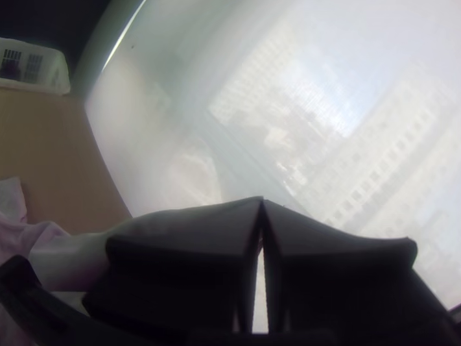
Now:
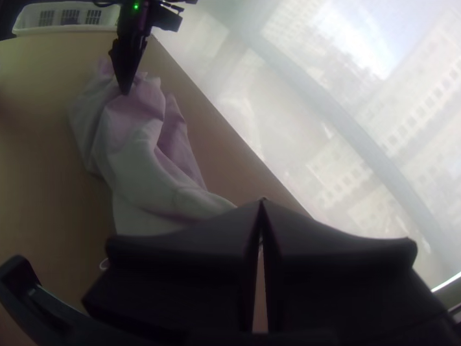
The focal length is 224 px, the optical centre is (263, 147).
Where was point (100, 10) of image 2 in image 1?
[42, 56]
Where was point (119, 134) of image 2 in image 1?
out of view
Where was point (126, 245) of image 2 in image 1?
on the gripper
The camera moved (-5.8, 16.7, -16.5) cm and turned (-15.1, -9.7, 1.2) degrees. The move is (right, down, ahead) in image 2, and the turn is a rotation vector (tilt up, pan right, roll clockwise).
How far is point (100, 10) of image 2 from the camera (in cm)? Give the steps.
Same point in image 1: (42, 56)
Lens distortion: too large to triangulate
Depth: about 72.2 cm
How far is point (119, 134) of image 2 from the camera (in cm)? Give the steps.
Same point in image 1: out of view, so can't triangulate
Depth: about 27.1 cm
